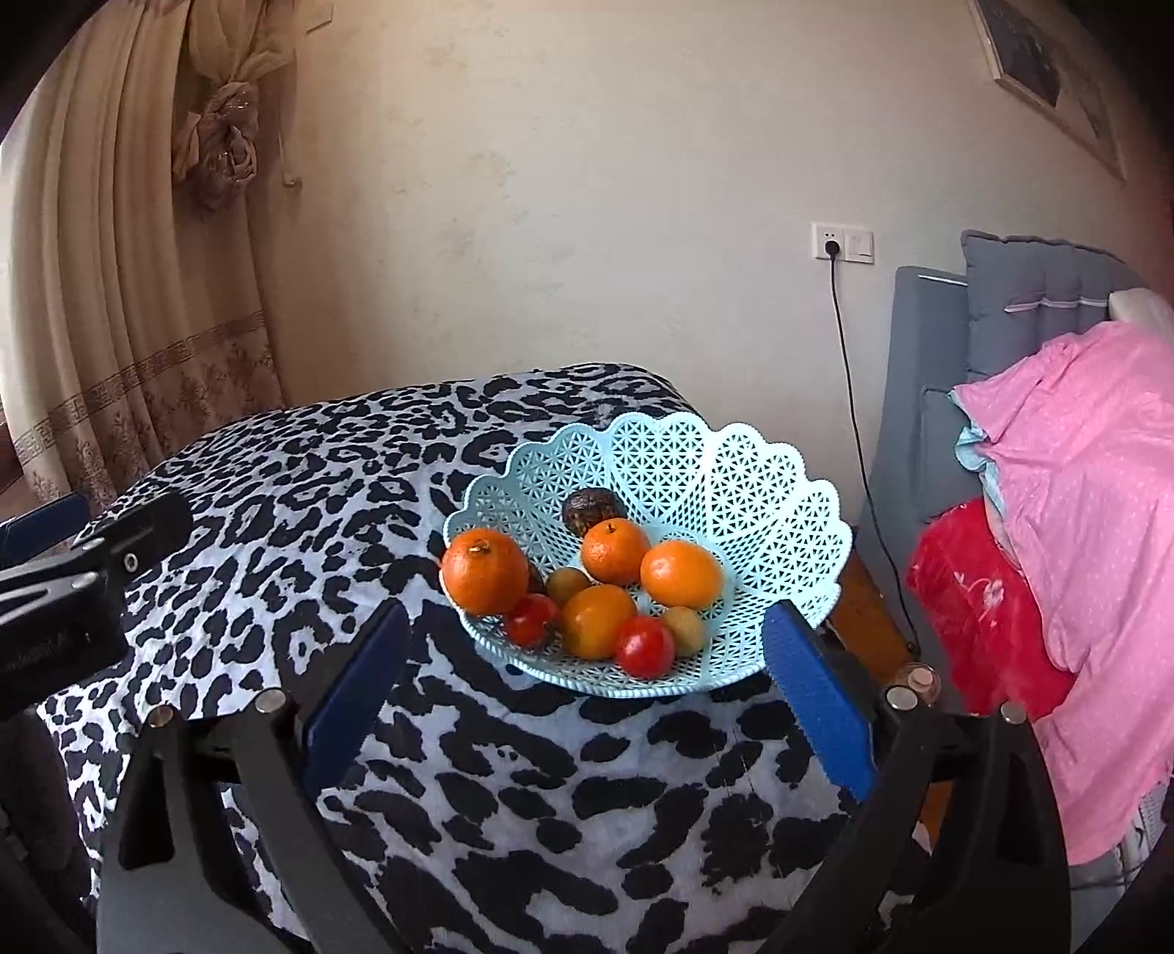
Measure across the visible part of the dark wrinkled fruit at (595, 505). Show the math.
Physical size: about 3.6 cm
Edge pixels: (563, 521), (616, 496)
Apparent size = sqrt((616 - 563)^2 + (521 - 496)^2) = 59 px
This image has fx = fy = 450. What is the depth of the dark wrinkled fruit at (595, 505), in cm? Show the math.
Depth = focal length * physical size / apparent size = 450 * 3.6 / 59 = 27.5 cm
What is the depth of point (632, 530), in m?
0.252
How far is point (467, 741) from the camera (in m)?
0.183
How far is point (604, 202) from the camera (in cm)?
88.4
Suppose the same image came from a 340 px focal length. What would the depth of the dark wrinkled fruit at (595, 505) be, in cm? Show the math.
Depth = focal length * physical size / apparent size = 340 * 3.6 / 59 = 20.7 cm
